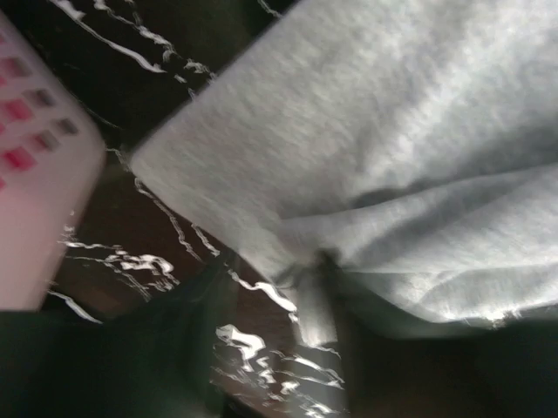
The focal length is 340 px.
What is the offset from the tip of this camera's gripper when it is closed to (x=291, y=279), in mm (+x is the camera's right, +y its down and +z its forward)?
(7, 12, 8)

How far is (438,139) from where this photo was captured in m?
0.108

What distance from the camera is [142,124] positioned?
0.133 meters

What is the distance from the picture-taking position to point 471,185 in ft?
0.382

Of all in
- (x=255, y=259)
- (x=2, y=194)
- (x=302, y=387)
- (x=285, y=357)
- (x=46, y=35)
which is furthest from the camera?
(x=302, y=387)

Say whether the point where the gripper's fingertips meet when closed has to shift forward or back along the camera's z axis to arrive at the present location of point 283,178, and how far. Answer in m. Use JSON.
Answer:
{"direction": "back", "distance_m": 0.021}

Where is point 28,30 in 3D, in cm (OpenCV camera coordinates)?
(-8.8, -6.3, 11.8)

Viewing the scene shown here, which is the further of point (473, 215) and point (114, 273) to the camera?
point (114, 273)

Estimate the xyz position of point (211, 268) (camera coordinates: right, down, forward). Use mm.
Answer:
(-23, 19, 113)

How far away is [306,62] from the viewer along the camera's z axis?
0.104 metres

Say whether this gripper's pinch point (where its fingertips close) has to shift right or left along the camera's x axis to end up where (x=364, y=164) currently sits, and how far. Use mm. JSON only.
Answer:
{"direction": "right", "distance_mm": 31}

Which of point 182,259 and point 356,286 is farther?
point 182,259

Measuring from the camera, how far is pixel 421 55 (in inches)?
3.78

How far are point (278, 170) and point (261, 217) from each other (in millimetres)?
24

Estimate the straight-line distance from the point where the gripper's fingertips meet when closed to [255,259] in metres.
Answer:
0.014

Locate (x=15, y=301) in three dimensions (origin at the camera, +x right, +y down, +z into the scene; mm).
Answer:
(-70, 24, 88)

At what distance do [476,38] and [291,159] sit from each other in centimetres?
6.5

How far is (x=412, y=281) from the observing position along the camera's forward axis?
5.66 inches

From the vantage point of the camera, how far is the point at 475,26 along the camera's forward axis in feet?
0.293

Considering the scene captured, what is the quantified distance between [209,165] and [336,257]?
0.061m

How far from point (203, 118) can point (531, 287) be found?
0.481 ft

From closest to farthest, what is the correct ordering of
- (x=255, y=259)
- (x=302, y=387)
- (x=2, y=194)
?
(x=2, y=194) < (x=255, y=259) < (x=302, y=387)

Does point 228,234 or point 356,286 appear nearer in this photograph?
point 356,286

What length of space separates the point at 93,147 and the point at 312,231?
0.299 feet

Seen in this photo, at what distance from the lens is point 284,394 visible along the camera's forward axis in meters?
0.261

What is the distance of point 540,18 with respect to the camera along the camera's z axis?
0.090 m
